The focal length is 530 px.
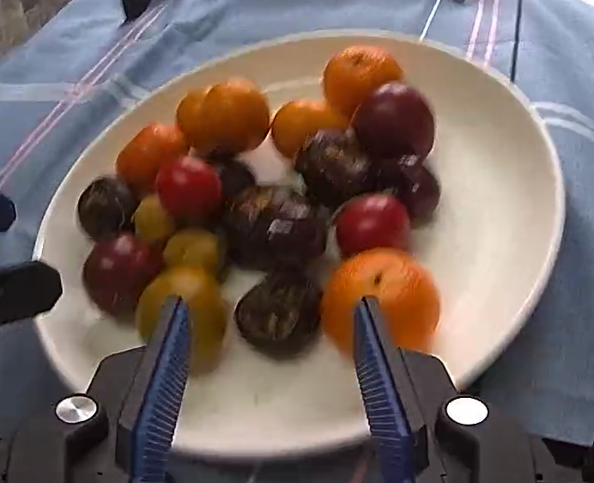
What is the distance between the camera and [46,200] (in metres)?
0.32

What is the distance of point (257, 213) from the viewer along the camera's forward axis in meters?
0.23

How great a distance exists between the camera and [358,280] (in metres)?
0.19

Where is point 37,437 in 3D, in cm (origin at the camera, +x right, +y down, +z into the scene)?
(-3.9, 3.1, 7.0)

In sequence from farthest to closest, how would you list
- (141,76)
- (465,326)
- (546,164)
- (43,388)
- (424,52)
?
(141,76) > (424,52) > (43,388) > (546,164) > (465,326)

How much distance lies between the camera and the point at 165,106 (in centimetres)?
31.9

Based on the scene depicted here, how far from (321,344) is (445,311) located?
0.05 meters

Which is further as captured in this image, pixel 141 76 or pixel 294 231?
pixel 141 76

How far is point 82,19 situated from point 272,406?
0.50 meters

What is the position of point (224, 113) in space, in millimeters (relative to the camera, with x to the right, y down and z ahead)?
(-36, -64, 259)

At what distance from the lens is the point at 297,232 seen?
8.26 inches

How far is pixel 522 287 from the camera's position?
0.18m

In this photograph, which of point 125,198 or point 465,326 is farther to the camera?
point 125,198

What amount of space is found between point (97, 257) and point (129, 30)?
343mm

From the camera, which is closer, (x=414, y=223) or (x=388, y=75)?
(x=414, y=223)

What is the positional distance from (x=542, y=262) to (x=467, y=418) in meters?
0.12

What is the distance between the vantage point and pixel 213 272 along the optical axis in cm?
23.0

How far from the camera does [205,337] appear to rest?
0.20 metres

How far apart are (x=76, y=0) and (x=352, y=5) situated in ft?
1.19

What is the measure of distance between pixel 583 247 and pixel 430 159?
0.302 ft

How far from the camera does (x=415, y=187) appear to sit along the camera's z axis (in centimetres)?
22.5

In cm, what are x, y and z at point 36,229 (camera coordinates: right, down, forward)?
(-16.0, -0.4, 29.9)

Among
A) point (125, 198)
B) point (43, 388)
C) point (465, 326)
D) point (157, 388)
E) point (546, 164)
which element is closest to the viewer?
point (157, 388)
